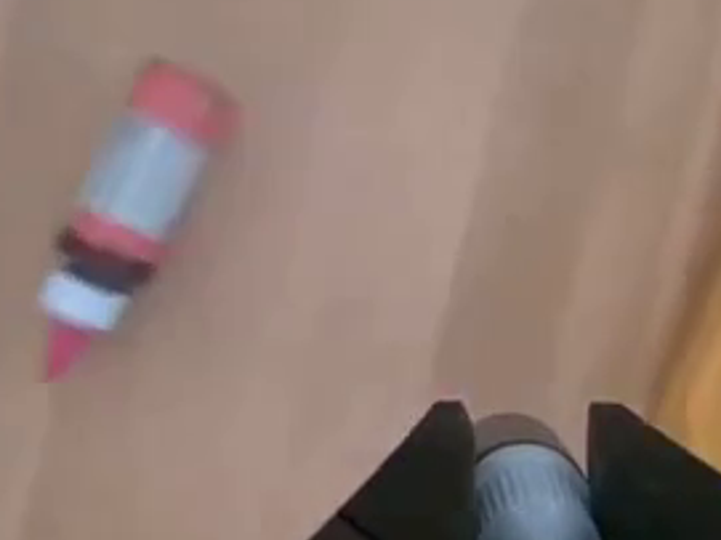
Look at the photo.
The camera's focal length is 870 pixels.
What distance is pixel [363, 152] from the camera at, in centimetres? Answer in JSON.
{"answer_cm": 34.1}
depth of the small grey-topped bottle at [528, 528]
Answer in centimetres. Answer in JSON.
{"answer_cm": 8.6}
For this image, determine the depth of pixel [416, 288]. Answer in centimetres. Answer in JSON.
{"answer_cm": 34.1}
